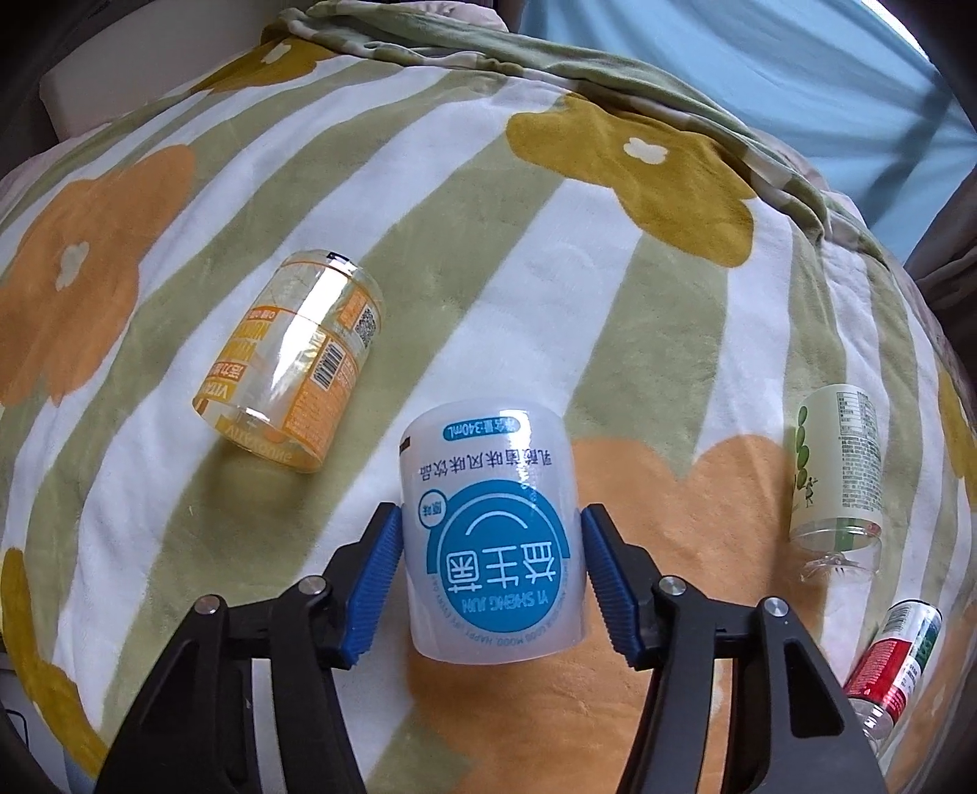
The blue round label at column 496, row 547 measures 0.039 m across.
From the viewpoint of this photo, the blue round label at column 496, row 547 is 0.094 m away.
